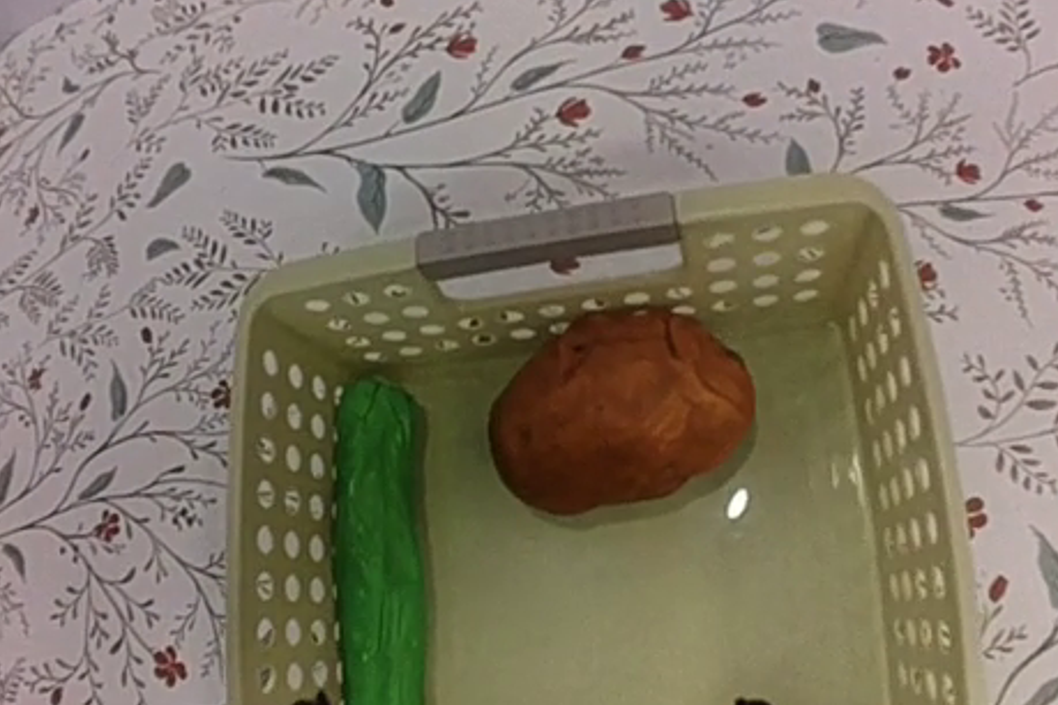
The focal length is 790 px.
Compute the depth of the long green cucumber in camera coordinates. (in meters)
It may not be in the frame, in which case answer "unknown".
0.256 meters
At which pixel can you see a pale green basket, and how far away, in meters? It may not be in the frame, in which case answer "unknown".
(904, 491), 0.213 meters
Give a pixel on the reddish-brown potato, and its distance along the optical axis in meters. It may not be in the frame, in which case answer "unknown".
(621, 408), 0.237 meters
